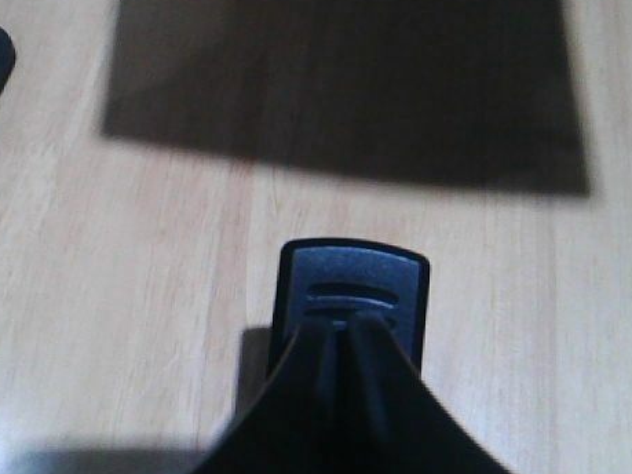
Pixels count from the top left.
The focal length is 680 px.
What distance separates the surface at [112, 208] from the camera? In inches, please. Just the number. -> 9.2
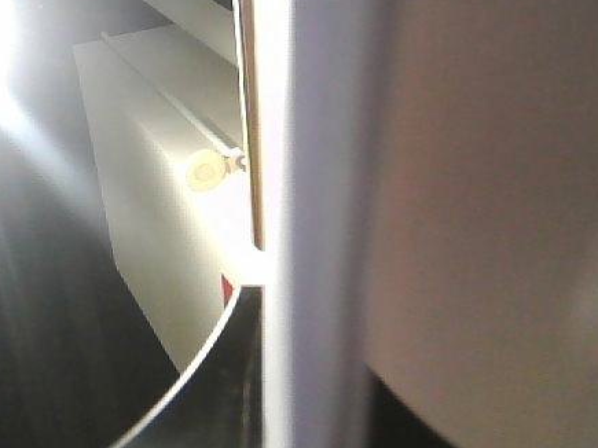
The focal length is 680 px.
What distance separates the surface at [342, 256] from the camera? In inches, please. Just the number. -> 3.2
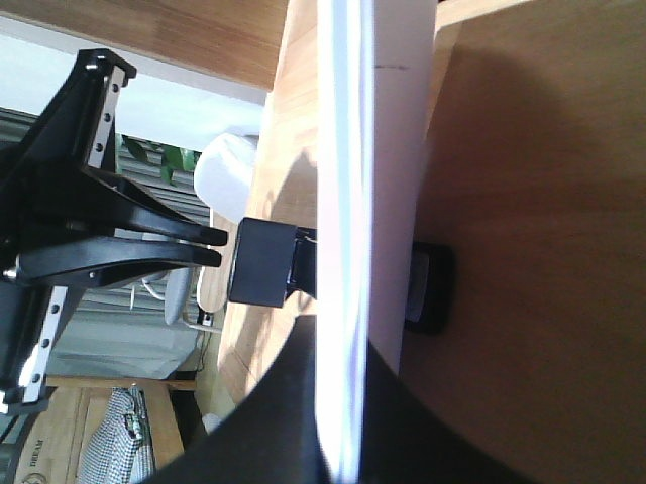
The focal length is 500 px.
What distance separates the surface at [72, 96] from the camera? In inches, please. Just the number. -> 8.5
